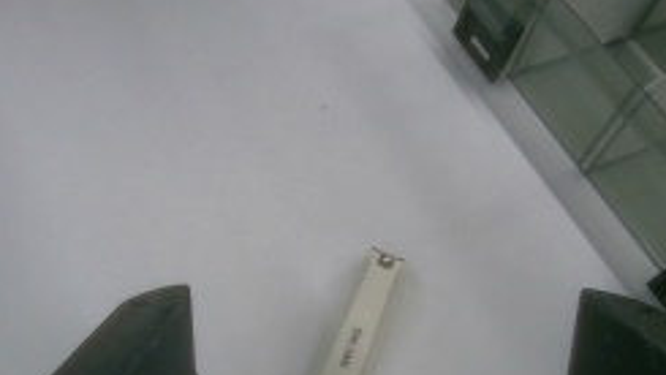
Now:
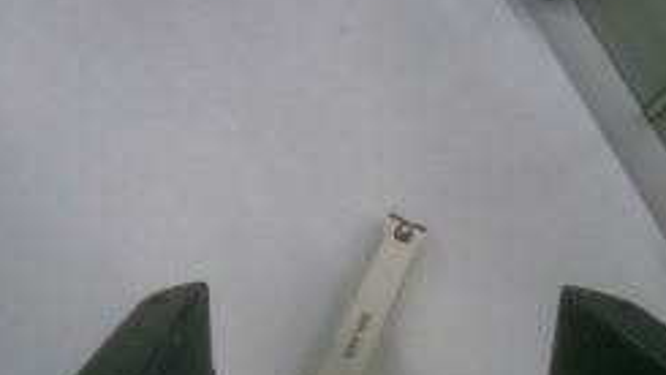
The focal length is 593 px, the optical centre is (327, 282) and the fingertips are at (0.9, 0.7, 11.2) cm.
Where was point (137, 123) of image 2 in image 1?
[147, 182]
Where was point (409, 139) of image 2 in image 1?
[384, 191]
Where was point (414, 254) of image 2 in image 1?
[396, 279]
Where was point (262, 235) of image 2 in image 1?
[260, 270]
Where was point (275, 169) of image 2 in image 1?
[270, 217]
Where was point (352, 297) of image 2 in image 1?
[343, 316]
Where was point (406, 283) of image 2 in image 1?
[390, 304]
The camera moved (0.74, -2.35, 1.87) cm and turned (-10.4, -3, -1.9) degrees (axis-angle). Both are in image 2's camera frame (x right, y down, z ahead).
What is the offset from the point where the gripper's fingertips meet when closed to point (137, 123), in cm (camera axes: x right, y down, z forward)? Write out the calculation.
Same point in image 1: (147, 182)
Lens distortion: small
With the camera's turn undone = (147, 182) rotated by (10.4, 3, 1.9) degrees = (178, 63)
Shift in y = 63 - 123 = -60 px
Pixels from centre = 63 - 282 = -219 px
Depth = (focal length * move down - pixels from centre * move ahead) / shift = (593 * (-2.35) - (-219) * 1.87) / (-60) = (-1393.55 - (-409.53)) / (-60) = -984.02 / (-60) = 16.4 cm
Right of the camera = (x - centre x) * depth / focal length = (137 - 327) * 16.4 / 593 = -5.3 cm
Down from the camera = (y - centre y) * depth / focal length = (123 - 282) * 16.4 / 593 = -4.4 cm
From the fingertips = (right, down, depth) - fingertips = (-5.3, -4.4, 16.4) - (0.9, 0.7, 11.2) = (-6.2, -5.1, 5.2) cm
If I closed now, would that point be between the fingertips? no
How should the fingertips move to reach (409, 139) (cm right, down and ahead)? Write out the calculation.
Same point in image 1: (384, 191)
Lens distortion: small
With the camera's turn undone = (384, 191) rotated by (10.4, 3, 1.9) degrees = (424, 78)
Shift in y = 78 - 139 = -61 px
Pixels from centre = 78 - 282 = -204 px
Depth = (focal length * move down - pixels from centre * move ahead) / shift = (593 * (-2.35) - (-204) * 1.87) / (-61) = (-1393.55 - (-381.48)) / (-61) = -1012.07 / (-61) = 16.6 cm
Right of the camera = (x - centre x) * depth / focal length = (409 - 327) * 16.6 / 593 = 2.3 cm
Down from the camera = (y - centre y) * depth / focal length = (139 - 282) * 16.6 / 593 = -4.0 cm
From the fingertips = (right, down, depth) - fingertips = (2.3, -4.0, 16.6) - (0.9, 0.7, 11.2) = (1.4, -4.7, 5.4) cm
If I closed now, would that point be between the fingertips? no
